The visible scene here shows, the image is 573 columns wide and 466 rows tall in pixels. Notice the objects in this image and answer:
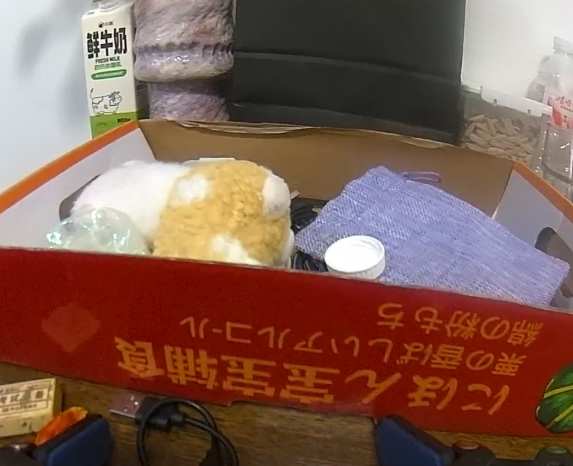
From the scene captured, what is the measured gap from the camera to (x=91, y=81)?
0.512 m

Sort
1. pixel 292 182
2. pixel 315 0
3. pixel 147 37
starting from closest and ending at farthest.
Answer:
pixel 292 182 < pixel 315 0 < pixel 147 37

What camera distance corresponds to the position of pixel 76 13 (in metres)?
0.572

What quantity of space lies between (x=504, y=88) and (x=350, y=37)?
0.243 metres

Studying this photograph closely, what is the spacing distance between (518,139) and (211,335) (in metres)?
0.441

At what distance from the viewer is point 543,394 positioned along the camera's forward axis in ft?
0.430

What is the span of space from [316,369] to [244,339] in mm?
28

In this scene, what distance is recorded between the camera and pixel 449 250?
0.210m

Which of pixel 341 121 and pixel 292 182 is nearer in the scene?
pixel 292 182

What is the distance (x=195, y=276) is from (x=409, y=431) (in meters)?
0.081

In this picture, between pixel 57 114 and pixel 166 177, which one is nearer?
pixel 166 177

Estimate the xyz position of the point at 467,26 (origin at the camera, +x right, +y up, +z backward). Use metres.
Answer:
(0.248, 0.295, -0.476)

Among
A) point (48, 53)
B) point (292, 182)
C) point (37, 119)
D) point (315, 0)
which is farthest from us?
point (37, 119)

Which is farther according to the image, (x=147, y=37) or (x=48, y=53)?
(x=48, y=53)

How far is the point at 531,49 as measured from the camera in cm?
46.0

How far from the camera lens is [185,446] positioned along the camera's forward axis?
137 mm

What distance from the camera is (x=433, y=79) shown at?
41.4cm

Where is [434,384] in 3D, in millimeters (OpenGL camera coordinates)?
(55, -52, -135)

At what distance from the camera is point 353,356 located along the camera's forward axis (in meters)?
0.132

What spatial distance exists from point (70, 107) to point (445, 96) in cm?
61.0

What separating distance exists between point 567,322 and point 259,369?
0.370ft

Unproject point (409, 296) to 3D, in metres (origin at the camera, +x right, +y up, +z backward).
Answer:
(0.037, -0.018, -0.118)

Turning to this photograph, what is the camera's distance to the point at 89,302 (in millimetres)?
135
